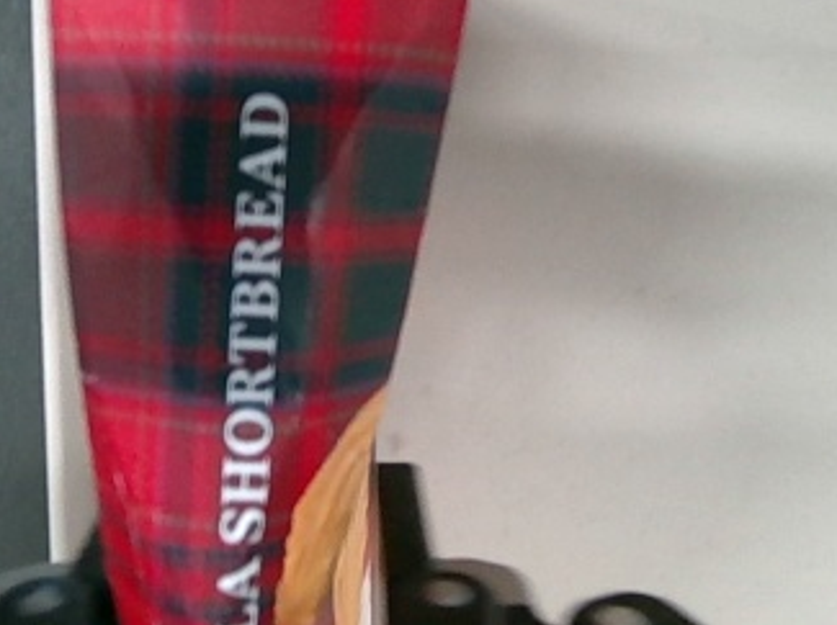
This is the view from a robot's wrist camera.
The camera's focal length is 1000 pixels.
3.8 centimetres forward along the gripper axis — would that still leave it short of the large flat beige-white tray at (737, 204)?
Yes.
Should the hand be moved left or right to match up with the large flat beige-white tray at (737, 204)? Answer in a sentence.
For alignment with the large flat beige-white tray at (737, 204), the direction of travel is right.
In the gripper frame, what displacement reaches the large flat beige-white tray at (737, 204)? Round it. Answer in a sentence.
Using the gripper's own axes, the move from the fingertips to the large flat beige-white tray at (737, 204) is 10 centimetres right, 4 centimetres up and 6 centimetres forward.
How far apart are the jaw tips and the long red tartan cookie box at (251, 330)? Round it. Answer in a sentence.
The distance from the fingertips to the long red tartan cookie box at (251, 330) is 8 centimetres.
